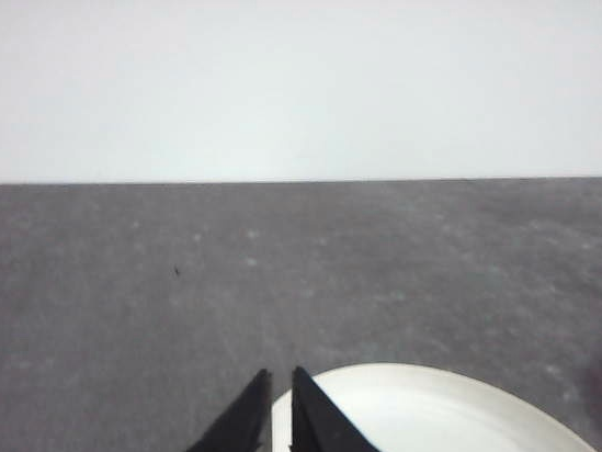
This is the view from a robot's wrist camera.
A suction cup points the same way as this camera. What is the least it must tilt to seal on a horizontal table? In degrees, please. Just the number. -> 68
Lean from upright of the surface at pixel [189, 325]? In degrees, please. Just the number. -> 90
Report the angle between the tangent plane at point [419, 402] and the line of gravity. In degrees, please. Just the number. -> 53
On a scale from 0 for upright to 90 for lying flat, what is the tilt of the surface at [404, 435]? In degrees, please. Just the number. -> 84
